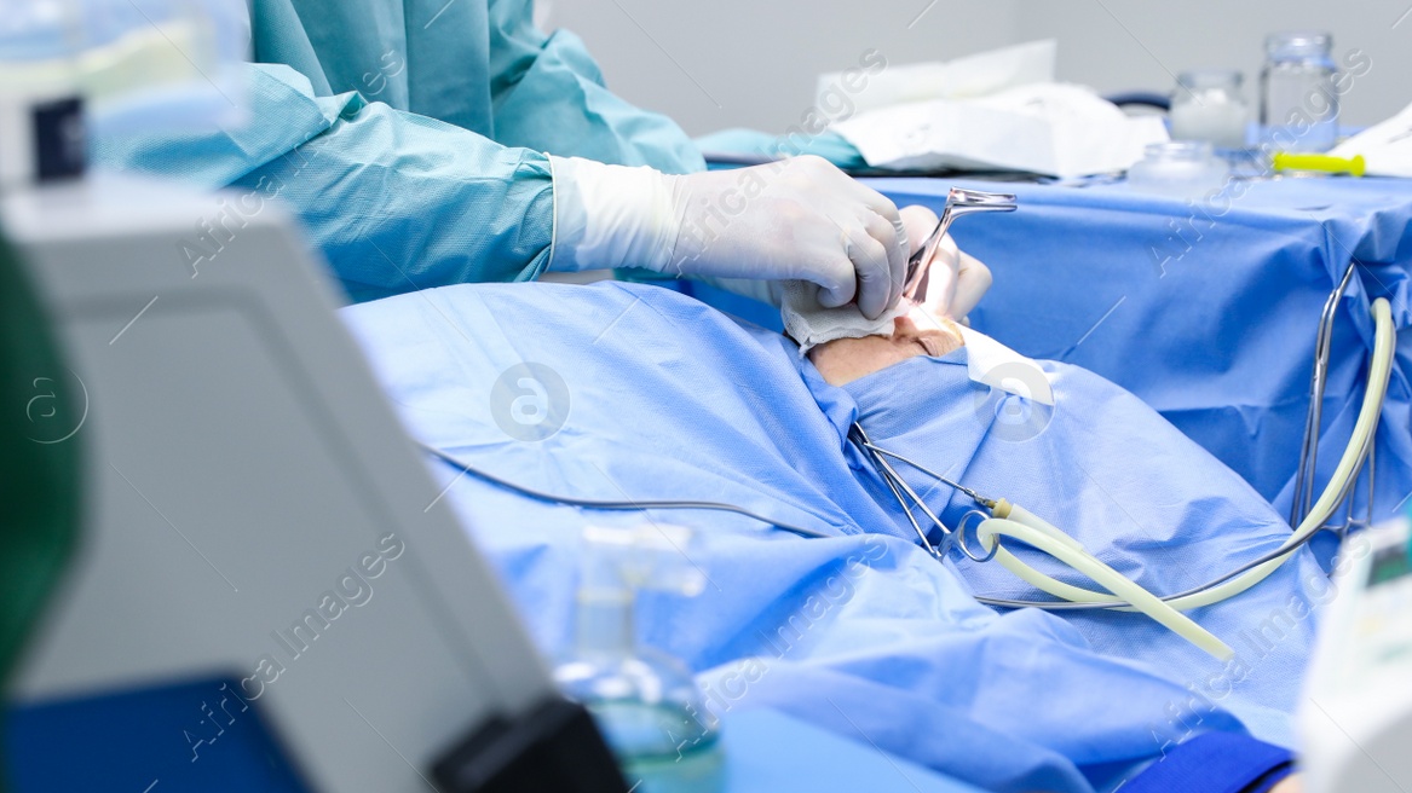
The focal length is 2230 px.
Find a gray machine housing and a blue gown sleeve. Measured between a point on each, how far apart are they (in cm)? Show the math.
Gray machine housing: pixel (282, 550), depth ≈ 78.5 cm
Blue gown sleeve: pixel (367, 187), depth ≈ 160.7 cm
Offset in the image plane ≈ 31.9 cm
Depth offset = 160.7 - 78.5 = 82.2 cm
Total distance = sqrt(offset in the image plane^2 + depth offset^2) = sqrt(31.9^2 + 82.2^2) = 88.2 cm
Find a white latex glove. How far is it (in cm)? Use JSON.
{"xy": [733, 226], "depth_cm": 163.9}
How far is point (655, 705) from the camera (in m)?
0.970
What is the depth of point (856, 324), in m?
1.685
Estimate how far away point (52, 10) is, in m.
0.790
